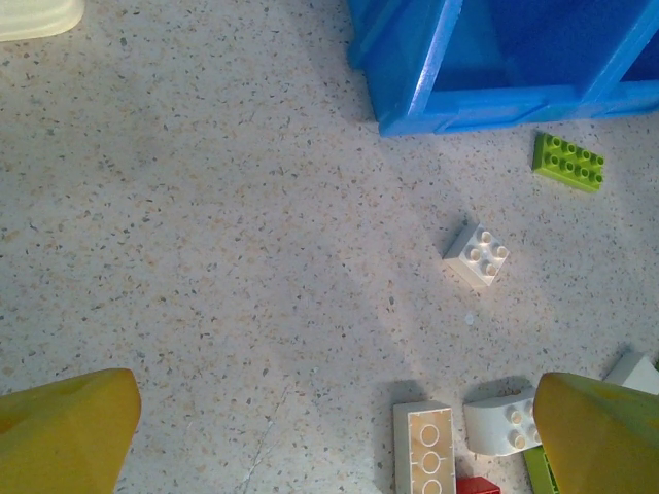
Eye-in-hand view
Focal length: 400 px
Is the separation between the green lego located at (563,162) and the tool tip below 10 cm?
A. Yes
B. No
B

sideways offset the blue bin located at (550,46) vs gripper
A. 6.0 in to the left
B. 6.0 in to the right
B

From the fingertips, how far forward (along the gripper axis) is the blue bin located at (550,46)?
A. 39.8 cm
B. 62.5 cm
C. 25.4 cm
C

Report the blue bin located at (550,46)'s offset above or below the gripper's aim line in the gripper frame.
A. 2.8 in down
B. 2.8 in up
B

